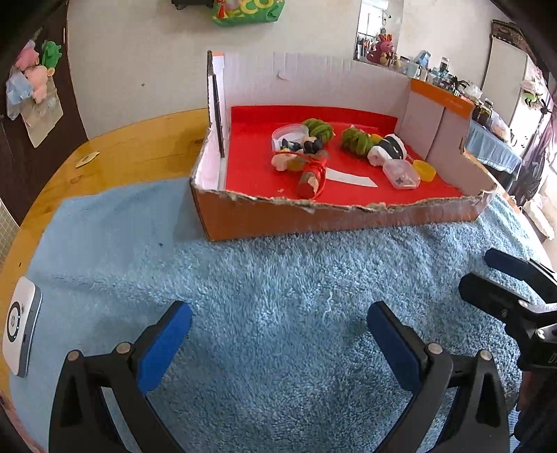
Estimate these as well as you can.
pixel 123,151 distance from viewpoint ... 9.7 inches
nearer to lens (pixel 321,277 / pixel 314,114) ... pixel 321,277
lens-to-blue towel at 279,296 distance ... 4.7 inches
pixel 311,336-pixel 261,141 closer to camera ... pixel 311,336
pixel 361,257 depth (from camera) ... 5.4 inches
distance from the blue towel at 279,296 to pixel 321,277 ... 1.1 inches
